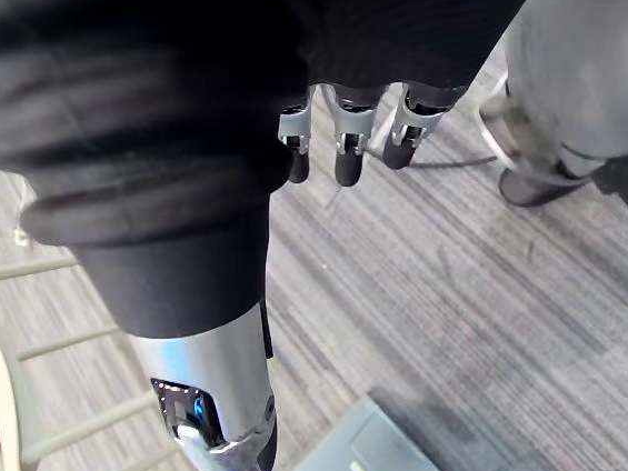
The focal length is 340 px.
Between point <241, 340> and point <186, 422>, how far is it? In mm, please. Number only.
28

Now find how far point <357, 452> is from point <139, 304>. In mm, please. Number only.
506

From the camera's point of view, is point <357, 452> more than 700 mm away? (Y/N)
N

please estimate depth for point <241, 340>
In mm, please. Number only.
73

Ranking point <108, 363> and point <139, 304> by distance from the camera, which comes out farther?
point <108, 363>

